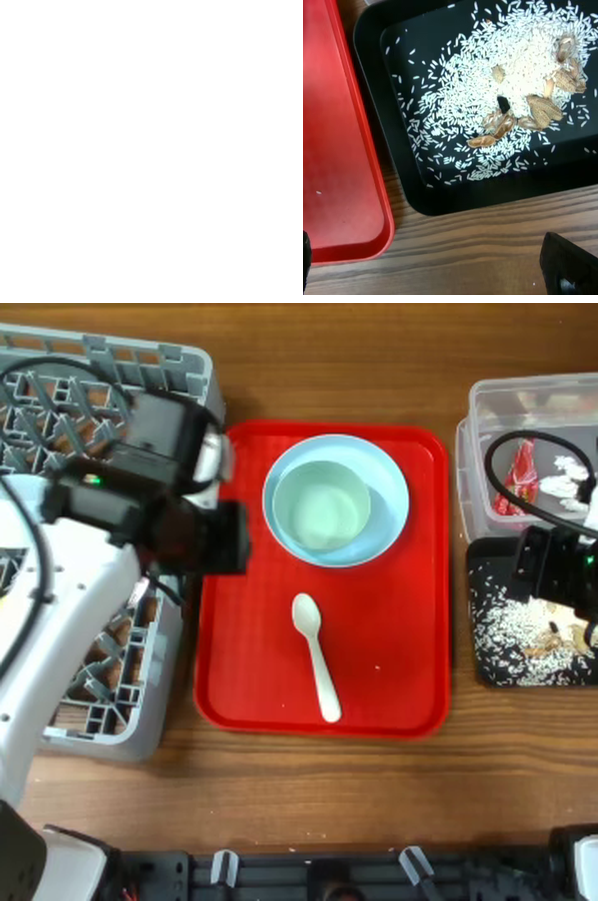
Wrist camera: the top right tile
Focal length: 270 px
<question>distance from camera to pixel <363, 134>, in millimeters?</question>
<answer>265 millimetres.</answer>
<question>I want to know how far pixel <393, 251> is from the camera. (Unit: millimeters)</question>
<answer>307 millimetres.</answer>
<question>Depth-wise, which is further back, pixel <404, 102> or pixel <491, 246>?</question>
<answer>Pixel <491, 246>.</answer>
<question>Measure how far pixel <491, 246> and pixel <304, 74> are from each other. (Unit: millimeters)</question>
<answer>268 millimetres.</answer>
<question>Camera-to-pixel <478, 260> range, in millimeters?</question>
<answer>306 millimetres.</answer>
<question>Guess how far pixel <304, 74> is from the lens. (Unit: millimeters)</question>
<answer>249 millimetres.</answer>
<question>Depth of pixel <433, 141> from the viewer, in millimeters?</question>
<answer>265 millimetres.</answer>
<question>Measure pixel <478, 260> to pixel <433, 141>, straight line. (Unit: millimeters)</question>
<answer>149 millimetres.</answer>
